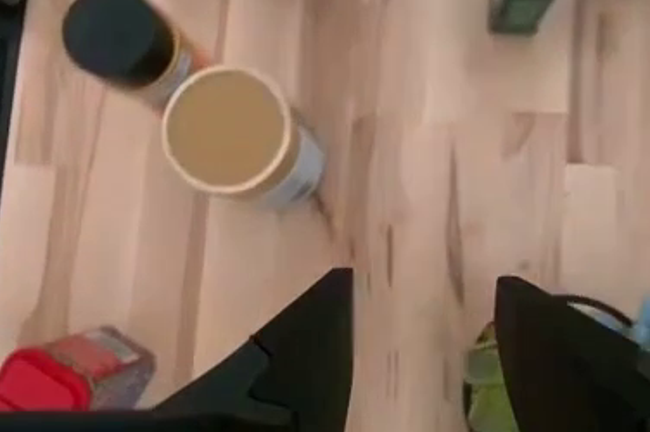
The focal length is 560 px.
[request] Is the tan-topped jar at 227,130 left or right of the gripper, and by how much? I need it in m.
[reply] 0.078 meters to the left
[request] Estimate the distance between the camera and the tan-topped jar at 227,130. I need it in m.
[reply] 0.251 meters
